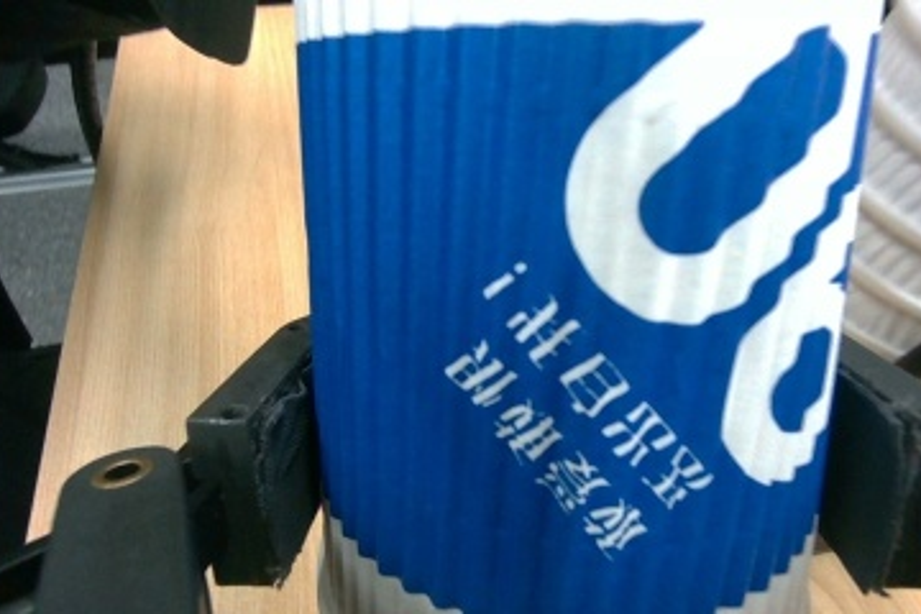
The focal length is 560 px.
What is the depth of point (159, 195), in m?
0.284
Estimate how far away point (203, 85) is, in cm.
34.8
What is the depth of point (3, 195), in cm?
118.9
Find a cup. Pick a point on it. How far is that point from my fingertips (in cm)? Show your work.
Where the fingertips would meet: at (546, 349), depth ≈ 11.2 cm
Cup: at (576, 308), depth ≈ 5.0 cm
Forward = object depth - fingertip depth = 5.0 - 11.2 = -6.2 cm
Right of the fingertips ≈ -0.2 cm
Down from the fingertips ≈ -0.8 cm
Distance = sqrt(forward^2 + right^2 + down^2) = sqrt((-6.2)^2 + (-0.2)^2 + (-0.8)^2) = 6.3 cm
